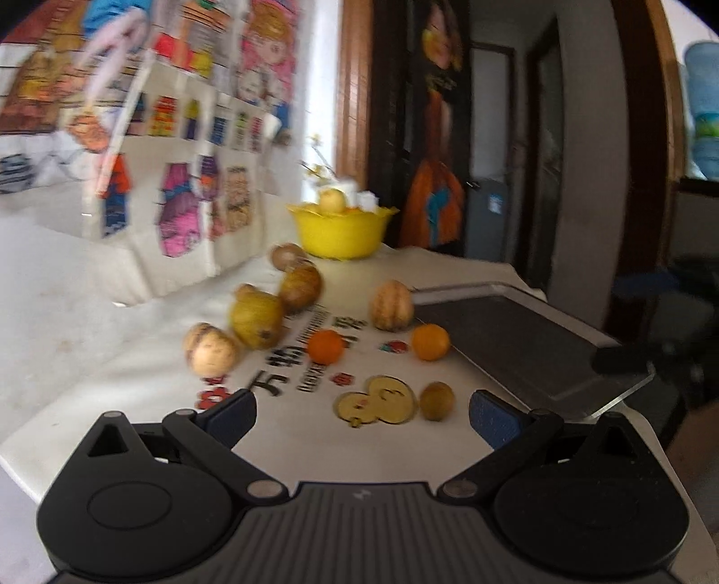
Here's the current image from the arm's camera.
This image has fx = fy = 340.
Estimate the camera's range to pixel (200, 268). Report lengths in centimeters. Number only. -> 39.0
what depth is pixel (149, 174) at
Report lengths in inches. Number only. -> 11.0
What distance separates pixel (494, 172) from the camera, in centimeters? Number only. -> 231.5
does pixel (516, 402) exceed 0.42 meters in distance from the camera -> no
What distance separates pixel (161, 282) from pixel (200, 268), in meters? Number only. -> 0.078
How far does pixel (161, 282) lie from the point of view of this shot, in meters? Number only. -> 0.316
